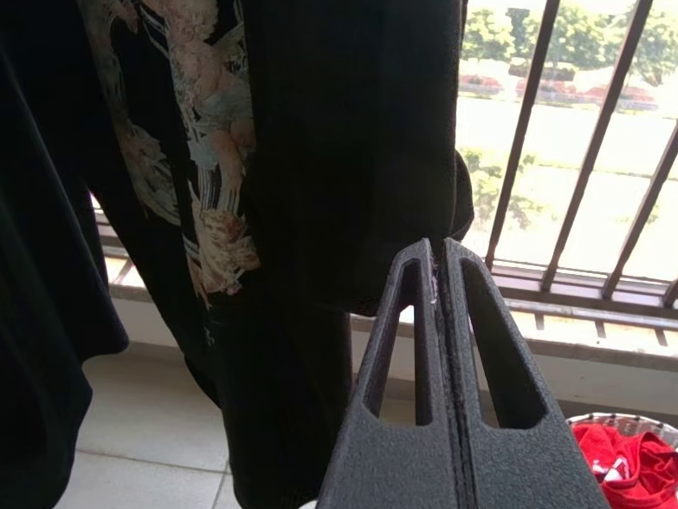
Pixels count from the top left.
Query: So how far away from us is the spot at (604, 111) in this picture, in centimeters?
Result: 86.9 centimeters
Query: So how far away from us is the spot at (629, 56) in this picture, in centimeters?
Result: 81.0 centimeters
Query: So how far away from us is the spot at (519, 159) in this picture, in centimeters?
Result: 94.5 centimeters
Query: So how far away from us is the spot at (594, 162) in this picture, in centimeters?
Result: 92.3 centimeters
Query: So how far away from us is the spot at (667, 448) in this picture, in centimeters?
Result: 81.9 centimeters
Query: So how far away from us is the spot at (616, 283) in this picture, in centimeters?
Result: 106.8 centimeters
